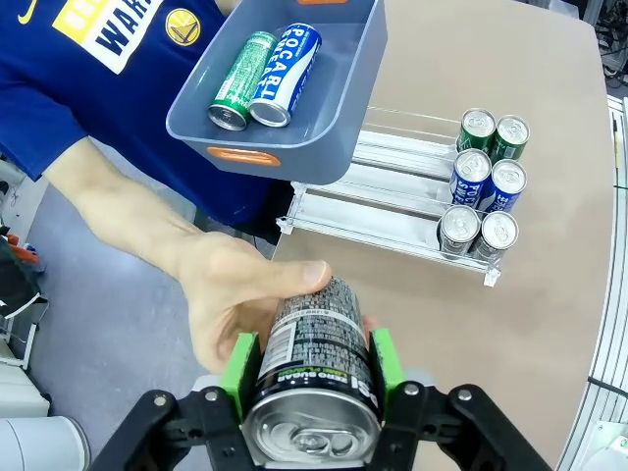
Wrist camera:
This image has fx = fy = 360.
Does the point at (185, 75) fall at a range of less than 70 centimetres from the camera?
yes

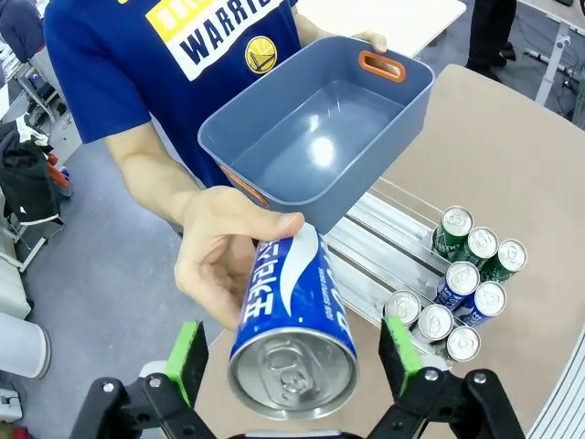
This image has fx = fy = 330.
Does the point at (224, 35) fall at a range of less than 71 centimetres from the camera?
yes

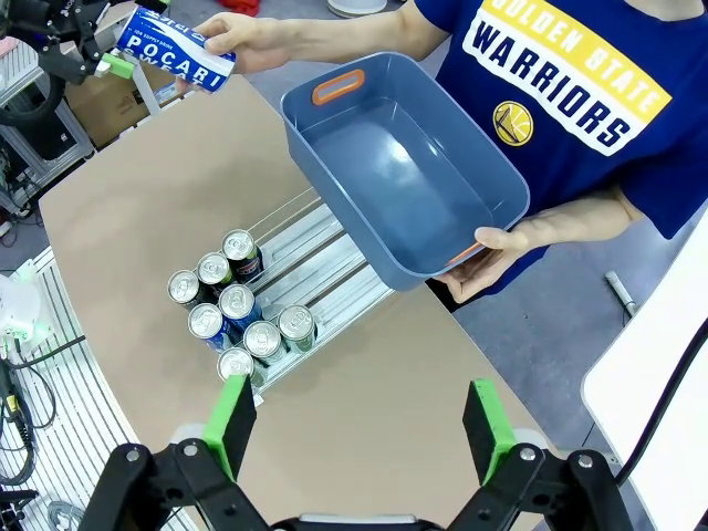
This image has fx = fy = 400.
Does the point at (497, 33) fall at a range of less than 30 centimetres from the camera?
no

